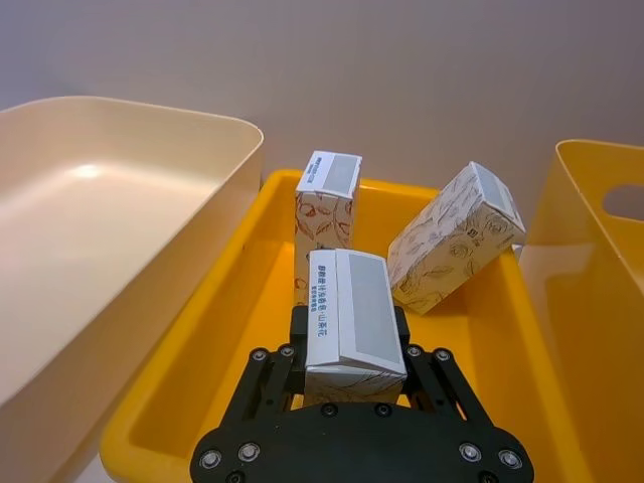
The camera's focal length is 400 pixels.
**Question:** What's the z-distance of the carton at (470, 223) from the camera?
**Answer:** 0.242 meters

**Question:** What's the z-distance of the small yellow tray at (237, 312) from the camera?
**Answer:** 0.250 meters

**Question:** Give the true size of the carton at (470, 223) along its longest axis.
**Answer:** 0.106 meters

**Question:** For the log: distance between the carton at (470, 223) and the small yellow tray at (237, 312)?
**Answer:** 0.155 meters

